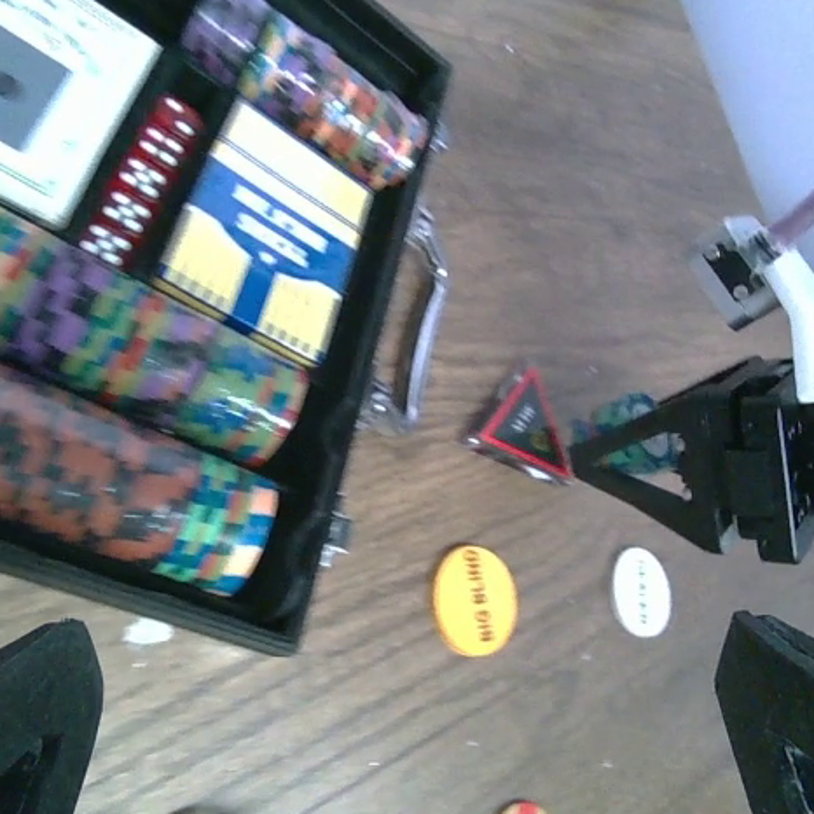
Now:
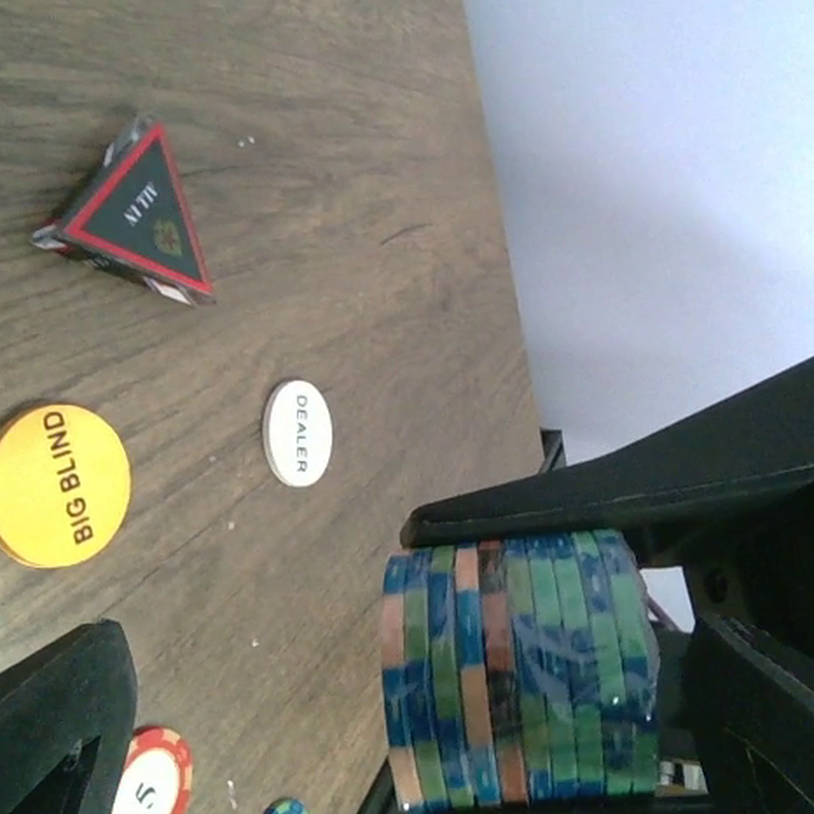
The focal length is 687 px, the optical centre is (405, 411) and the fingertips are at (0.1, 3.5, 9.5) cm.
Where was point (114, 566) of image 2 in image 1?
[504, 666]
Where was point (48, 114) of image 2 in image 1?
[471, 370]
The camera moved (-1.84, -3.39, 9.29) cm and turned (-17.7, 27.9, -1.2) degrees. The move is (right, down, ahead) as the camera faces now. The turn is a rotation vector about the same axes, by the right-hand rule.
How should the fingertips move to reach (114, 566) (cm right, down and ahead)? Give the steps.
In image 1: (504, 666)
Lens distortion: small
Without the rotation = (504, 666) rotated by (17.7, -27.9, 1.2) degrees = (158, 444)
Parallax in y = 444 - 566 = -122 px
Pixels from centre = 444 - 411 = 33 px
Depth = (focal length · move down - pixels from centre · move ahead) / parallax = (687 · (-3.39) - 33 · 9.29) / (-122) = (-2328.93 - 306.57) / (-122) = -2635.5 / (-122) = 21.6 cm
Right of the camera = (x - centre x) · depth / focal length = (114 - 405) · 21.6 / 687 = -9.1 cm
Down from the camera = (y - centre y) · depth / focal length = (566 - 411) · 21.6 / 687 = 4.9 cm
Offset = (right, down, depth) - fingertips = (-9.1, 4.9, 21.6) - (0.1, 3.5, 9.5) = (-9.2, 1.4, 12.1) cm
Between the fingers? no
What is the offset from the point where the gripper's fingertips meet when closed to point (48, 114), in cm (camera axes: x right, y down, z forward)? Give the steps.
In image 1: (471, 370)
Lens distortion: too large to triangulate
Estimated depth ≈ 20.6 cm
Right of the camera ≈ -10.9 cm
Down from the camera ≈ -9.0 cm
Offset = (right, down, depth) - fingertips = (-10.9, -9.0, 20.6) - (0.1, 3.5, 9.5) = (-11.0, -12.5, 11.1) cm
Between the fingers? no
